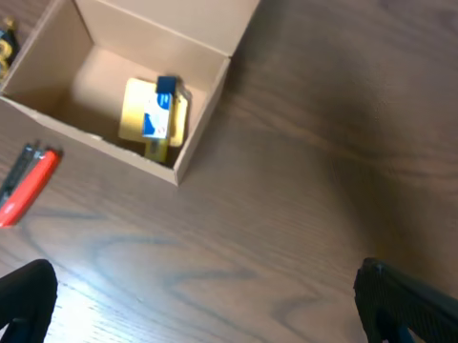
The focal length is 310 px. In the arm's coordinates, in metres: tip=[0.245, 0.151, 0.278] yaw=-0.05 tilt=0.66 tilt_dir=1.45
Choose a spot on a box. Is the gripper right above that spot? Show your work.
Box: pixel (102, 42)
Going straight down, the gripper lands at: (190, 253)
Error right in the image ≈ -0.122 m
Error up in the image ≈ 0.268 m
Image right, in the arm's axes = (cos(yaw), sin(yaw)) = (cos(-0.05), sin(-0.05)) = (0.999, -0.050)
Image up, in the arm's axes = (-sin(yaw), cos(yaw)) = (0.050, 0.999)
Move = error right × image right + error up × image up = -0.122 × (0.999, -0.050) + 0.268 × (0.050, 0.999) = (-0.108, 0.274) m
Goal = tip + move = (0.245, 0.151) + (-0.108, 0.274) = (0.137, 0.425) m
Distance to move = √((-0.108)² + 0.274²) = 0.295 m
Lined up (within 0.02 m)? 0.295 ≥ 0.02, so no
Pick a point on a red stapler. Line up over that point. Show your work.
Red stapler: pixel (36, 163)
Going straight down, the gripper lands at: (190, 253)
Error right in the image ≈ -0.187 m
Error up in the image ≈ 0.103 m
Image right, in the arm's axes = (cos(yaw), sin(yaw)) = (cos(-0.05), sin(-0.05)) = (0.999, -0.050)
Image up, in the arm's axes = (-sin(yaw), cos(yaw)) = (0.050, 0.999)
Move = error right × image right + error up × image up = -0.187 × (0.999, -0.050) + 0.103 × (0.050, 0.999) = (-0.182, 0.112) m
Goal = tip + move = (0.245, 0.151) + (-0.182, 0.112) = (0.063, 0.263) m
Distance to move = √((-0.182)² + 0.112²) = 0.214 m
Lined up to begin with (within 0.02 m)? 0.214 ≥ 0.02, so no
